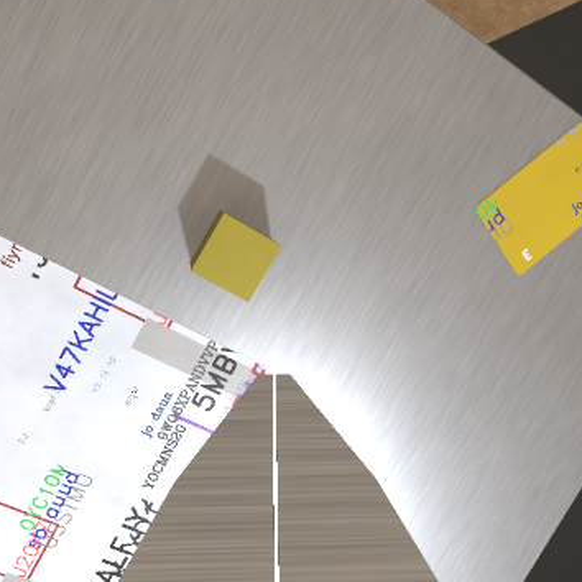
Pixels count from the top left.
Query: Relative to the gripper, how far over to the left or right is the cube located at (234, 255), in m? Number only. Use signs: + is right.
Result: -0.019
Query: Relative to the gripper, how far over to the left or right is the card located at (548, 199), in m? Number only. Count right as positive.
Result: 0.170
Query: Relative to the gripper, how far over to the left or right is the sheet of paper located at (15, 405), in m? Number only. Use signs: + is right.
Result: -0.140
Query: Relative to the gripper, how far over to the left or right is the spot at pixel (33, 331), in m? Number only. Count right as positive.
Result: -0.128
